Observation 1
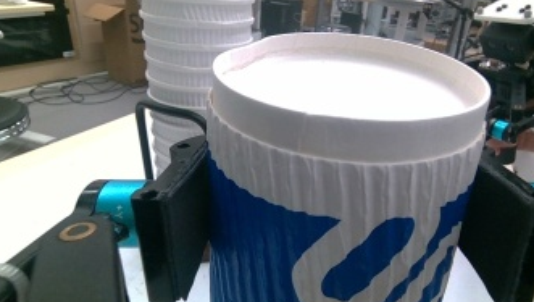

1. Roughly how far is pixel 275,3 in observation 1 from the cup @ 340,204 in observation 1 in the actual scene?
391.5 cm.
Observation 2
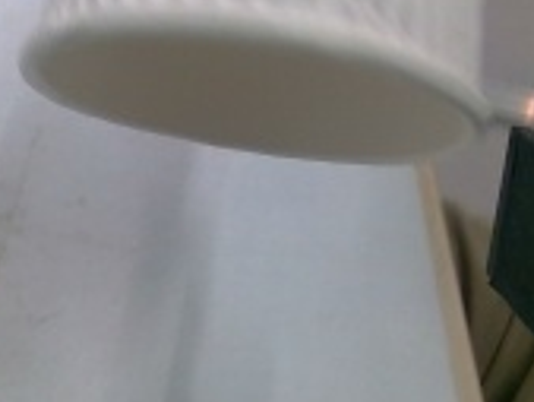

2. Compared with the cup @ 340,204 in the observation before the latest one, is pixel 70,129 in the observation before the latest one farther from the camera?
Yes.
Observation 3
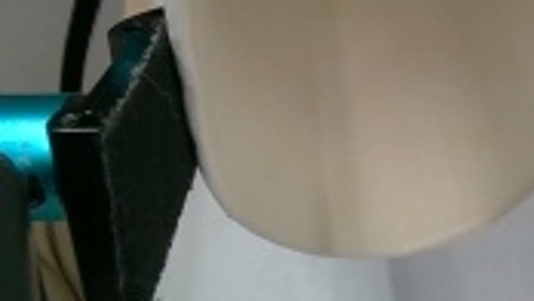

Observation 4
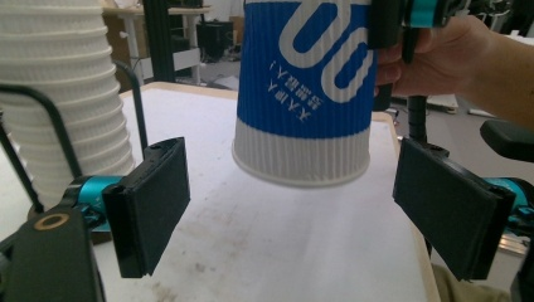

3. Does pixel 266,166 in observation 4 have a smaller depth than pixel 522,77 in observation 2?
Yes.
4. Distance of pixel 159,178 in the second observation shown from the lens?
23.8 cm.
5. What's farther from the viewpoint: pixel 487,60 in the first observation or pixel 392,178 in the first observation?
Pixel 487,60 in the first observation.
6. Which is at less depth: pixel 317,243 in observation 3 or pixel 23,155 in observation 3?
Pixel 23,155 in observation 3.
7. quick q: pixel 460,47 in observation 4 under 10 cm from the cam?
No.
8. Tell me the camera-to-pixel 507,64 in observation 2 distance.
139.9 cm.
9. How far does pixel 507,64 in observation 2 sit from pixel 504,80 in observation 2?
5.6 cm.
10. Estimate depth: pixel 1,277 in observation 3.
6.2 cm.
